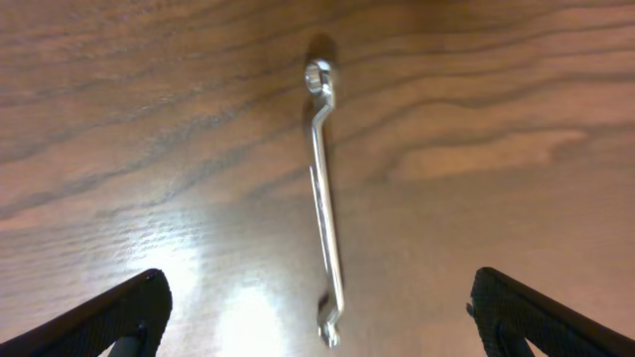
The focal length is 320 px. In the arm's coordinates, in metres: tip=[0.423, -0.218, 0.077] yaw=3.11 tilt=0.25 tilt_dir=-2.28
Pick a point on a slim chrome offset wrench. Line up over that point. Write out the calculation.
Slim chrome offset wrench: at (318, 75)
Spot straight below the gripper: (290, 205)
Error right in the picture ≈ 0.015 m
Error up in the picture ≈ 0.068 m
Picture right, in the arm's axes = (cos(yaw), sin(yaw)) = (cos(3.11), sin(3.11)) = (-1.000, 0.032)
Picture up, in the arm's axes = (-sin(yaw), cos(yaw)) = (-0.032, -1.000)
Move = error right × picture right + error up × picture up = 0.015 × (-1.000, 0.032) + 0.068 × (-0.032, -1.000) = (-0.017, -0.068) m
Goal = tip + move = (0.423, -0.218) + (-0.017, -0.068) = (0.406, -0.286) m
Distance to move = √((-0.017)² + (-0.068)²) = 0.070 m
Lined up already (within 0.02 m)? 0.070 ≥ 0.02, so no
